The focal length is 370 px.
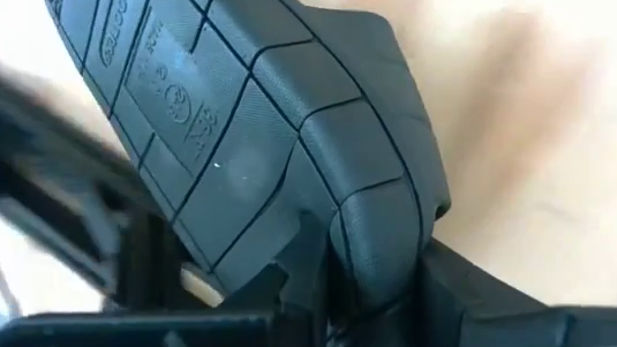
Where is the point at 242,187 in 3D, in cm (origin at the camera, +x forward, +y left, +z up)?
(10.8, 1.9, -0.4)

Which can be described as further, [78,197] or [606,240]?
[78,197]

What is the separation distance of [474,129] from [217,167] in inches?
3.51

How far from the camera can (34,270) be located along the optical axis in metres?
0.260

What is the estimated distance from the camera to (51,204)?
0.198m

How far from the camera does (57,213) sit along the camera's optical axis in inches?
7.74

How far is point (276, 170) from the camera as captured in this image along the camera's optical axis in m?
0.097

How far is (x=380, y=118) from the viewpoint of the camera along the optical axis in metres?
0.091

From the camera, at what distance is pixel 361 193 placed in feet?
0.267

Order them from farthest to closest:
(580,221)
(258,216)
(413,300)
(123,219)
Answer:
(123,219)
(580,221)
(258,216)
(413,300)

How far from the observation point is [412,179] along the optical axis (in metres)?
0.087

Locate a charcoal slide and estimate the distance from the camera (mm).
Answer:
[253,107], 97 mm

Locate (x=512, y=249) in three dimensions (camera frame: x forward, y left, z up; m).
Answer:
(0.138, -0.078, -0.029)

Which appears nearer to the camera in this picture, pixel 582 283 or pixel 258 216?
pixel 258 216

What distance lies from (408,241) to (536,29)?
86 mm

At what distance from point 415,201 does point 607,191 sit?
8.4 centimetres

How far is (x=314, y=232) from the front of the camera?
3.59 inches

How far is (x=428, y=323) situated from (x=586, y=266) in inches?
3.68
